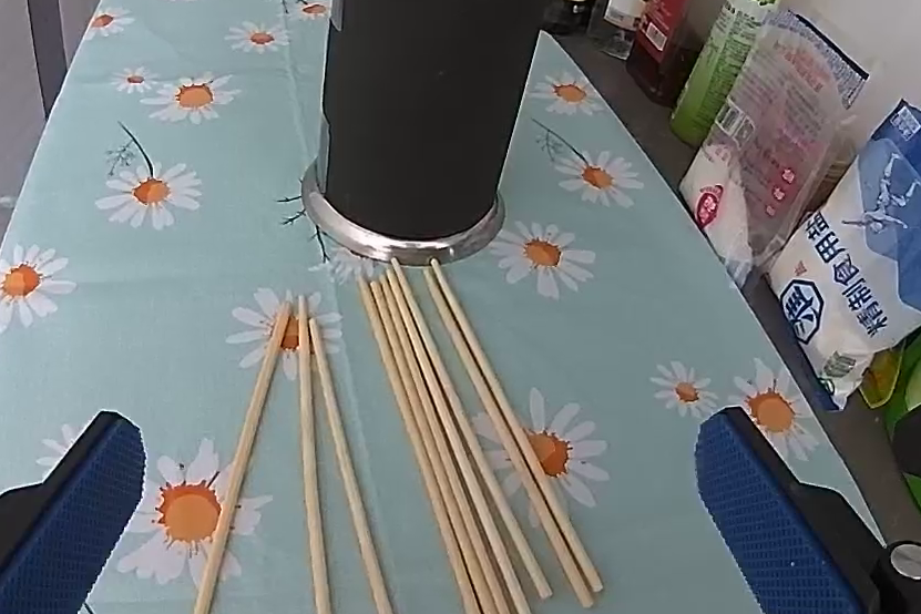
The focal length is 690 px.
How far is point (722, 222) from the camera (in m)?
0.414
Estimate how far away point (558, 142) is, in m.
0.493
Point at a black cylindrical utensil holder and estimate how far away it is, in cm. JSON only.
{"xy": [438, 2], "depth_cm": 28.6}
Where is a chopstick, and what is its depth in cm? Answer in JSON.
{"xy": [272, 352], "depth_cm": 31.3}
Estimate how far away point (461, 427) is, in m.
0.300
